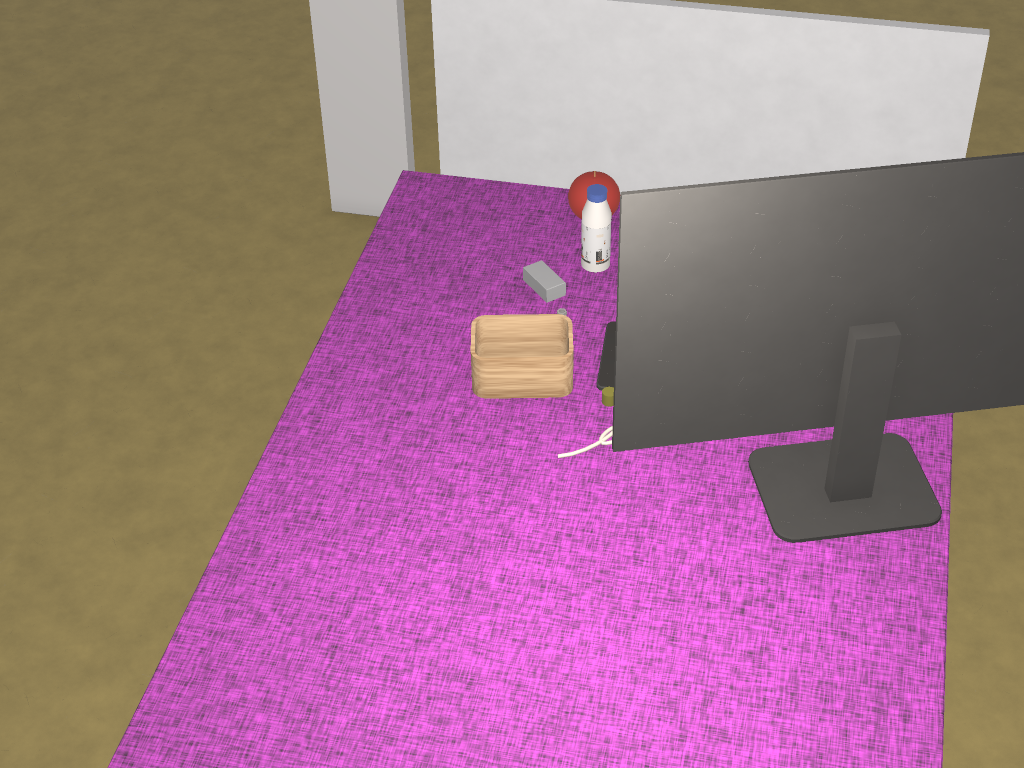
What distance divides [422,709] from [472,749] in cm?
8.1

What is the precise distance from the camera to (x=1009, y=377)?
2.002 m

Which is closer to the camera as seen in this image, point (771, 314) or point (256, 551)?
point (771, 314)

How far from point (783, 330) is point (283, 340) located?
1.684 metres

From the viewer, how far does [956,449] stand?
10.156 feet

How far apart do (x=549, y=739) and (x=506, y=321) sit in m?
0.675

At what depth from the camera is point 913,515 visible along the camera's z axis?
2044 mm

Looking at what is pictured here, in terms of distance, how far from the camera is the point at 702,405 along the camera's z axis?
1956 millimetres

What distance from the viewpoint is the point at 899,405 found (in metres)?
2.006

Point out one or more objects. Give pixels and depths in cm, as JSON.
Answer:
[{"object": "bottle", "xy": [596, 230], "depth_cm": 240.4}, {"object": "monitor", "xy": [822, 326], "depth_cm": 190.1}]

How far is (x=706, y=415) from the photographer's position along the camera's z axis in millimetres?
1968

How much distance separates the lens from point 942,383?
6.536 ft

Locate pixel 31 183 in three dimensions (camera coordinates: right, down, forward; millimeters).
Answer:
(-1144, -477, 3838)

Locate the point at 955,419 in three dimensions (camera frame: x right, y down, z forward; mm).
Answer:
(869, 70, 3160)

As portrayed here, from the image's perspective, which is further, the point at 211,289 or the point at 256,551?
the point at 211,289

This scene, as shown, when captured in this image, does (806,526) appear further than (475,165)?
No

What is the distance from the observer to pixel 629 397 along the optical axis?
1.930m

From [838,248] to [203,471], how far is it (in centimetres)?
161.4
